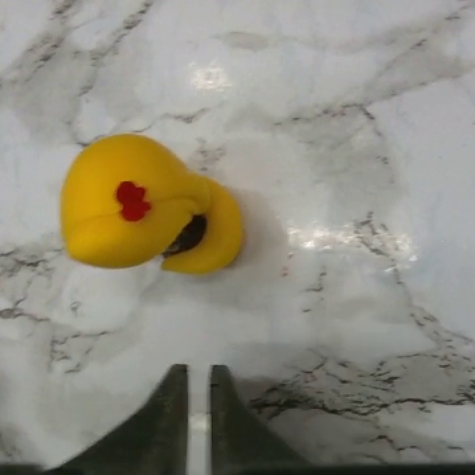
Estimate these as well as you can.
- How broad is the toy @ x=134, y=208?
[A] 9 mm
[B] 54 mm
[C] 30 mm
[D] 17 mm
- [C] 30 mm
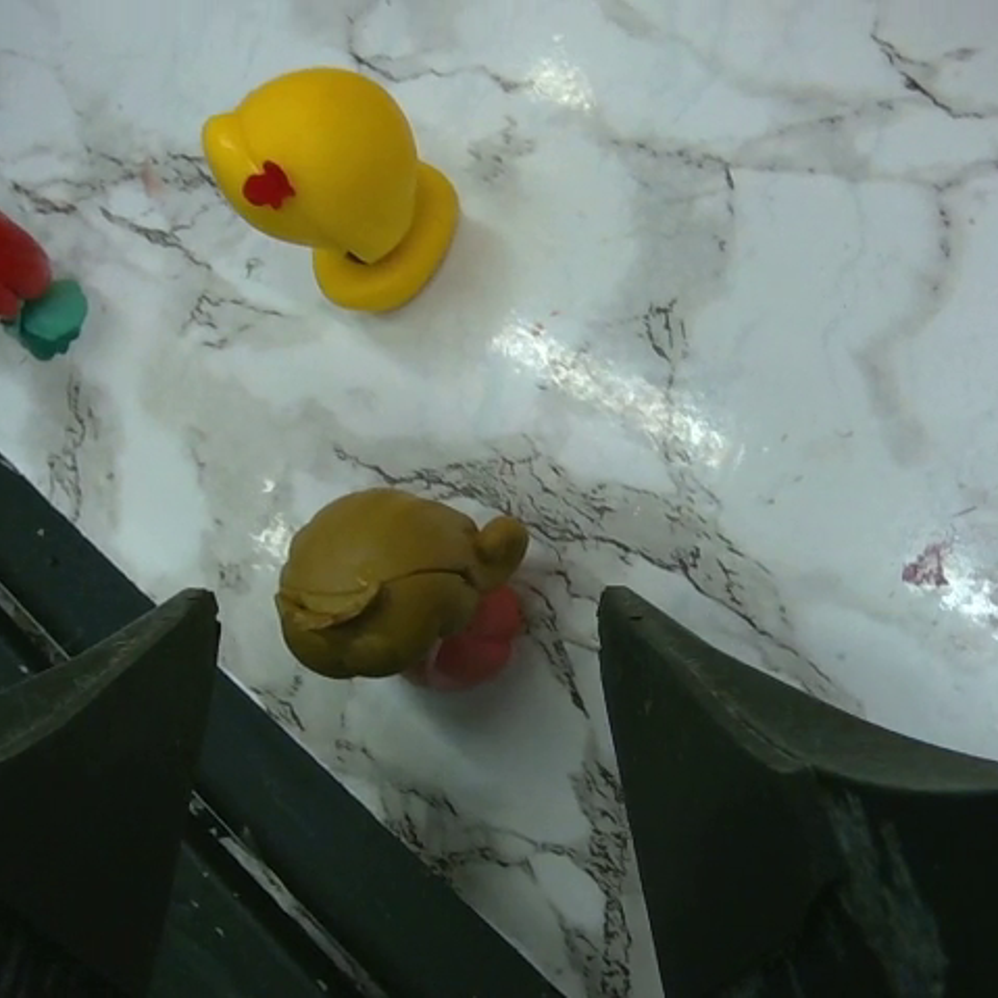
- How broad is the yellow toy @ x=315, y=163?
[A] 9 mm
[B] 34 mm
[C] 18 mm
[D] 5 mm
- [B] 34 mm
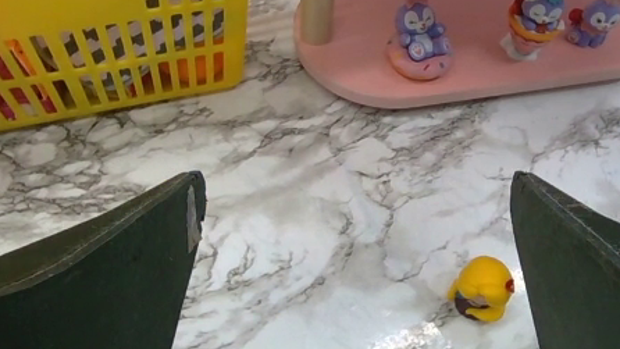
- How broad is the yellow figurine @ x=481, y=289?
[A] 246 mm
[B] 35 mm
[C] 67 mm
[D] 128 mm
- [B] 35 mm
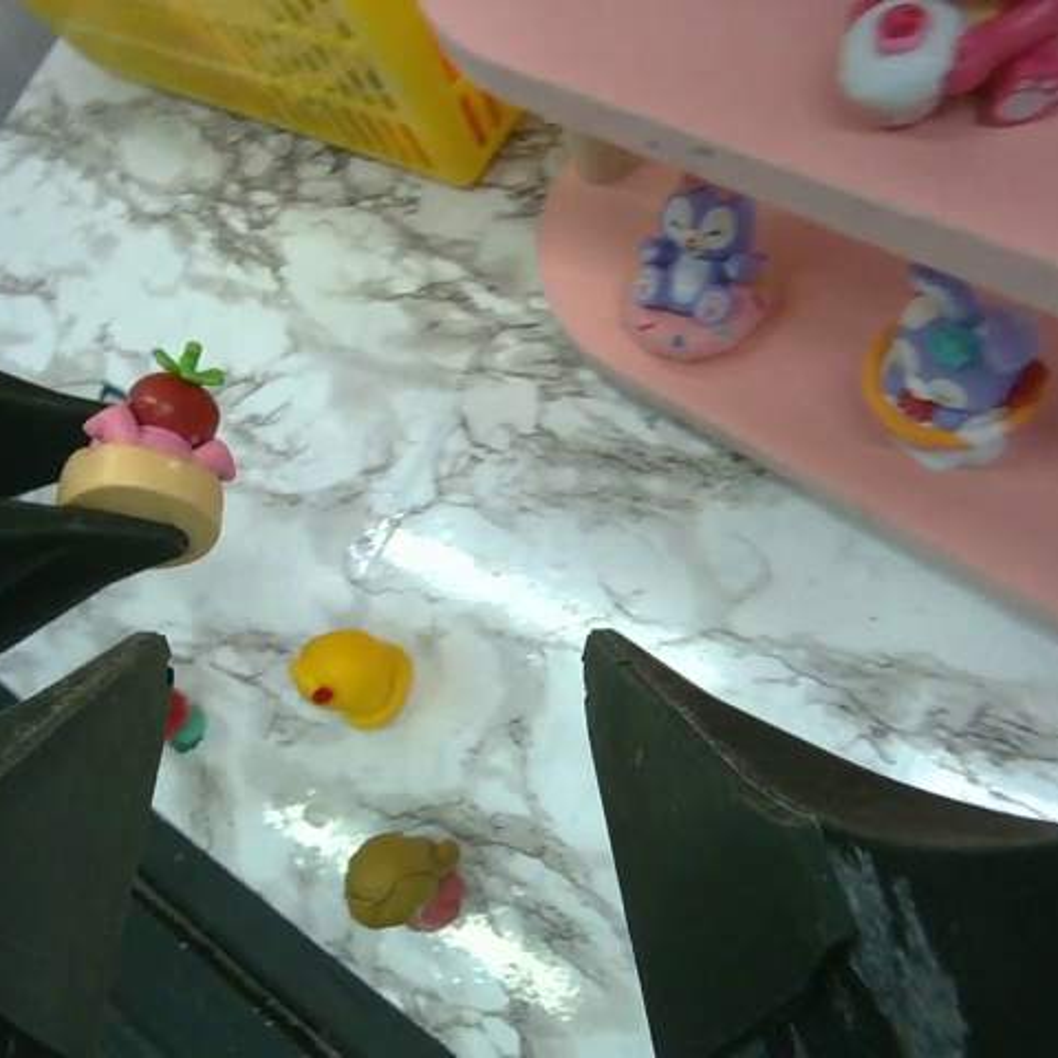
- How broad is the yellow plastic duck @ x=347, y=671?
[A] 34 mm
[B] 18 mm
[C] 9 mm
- [A] 34 mm
